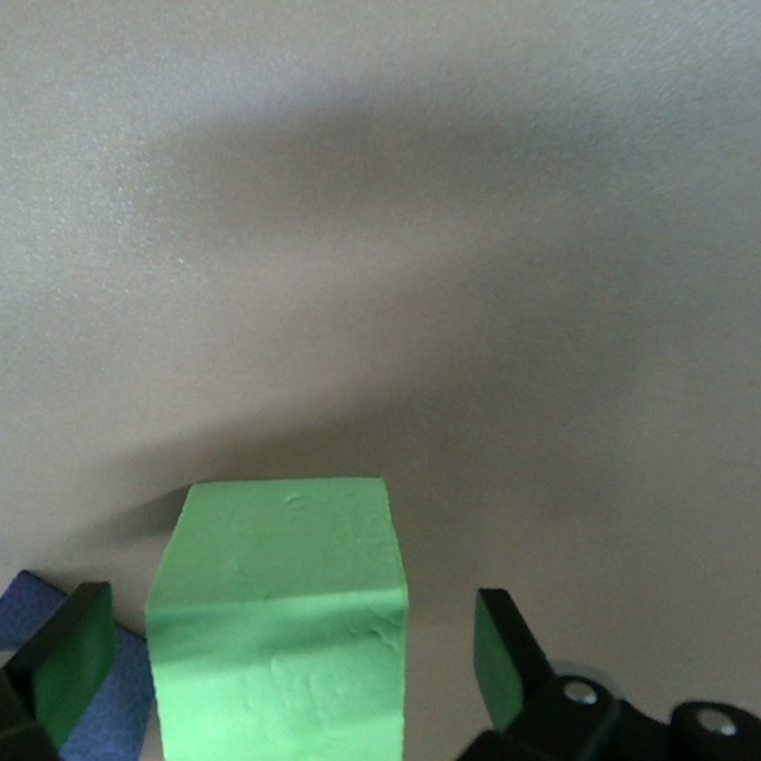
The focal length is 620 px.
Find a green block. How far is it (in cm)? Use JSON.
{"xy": [276, 614], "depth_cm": 13.7}
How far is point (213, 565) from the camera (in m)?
0.150
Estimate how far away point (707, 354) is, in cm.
18.6
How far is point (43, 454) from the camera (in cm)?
18.6
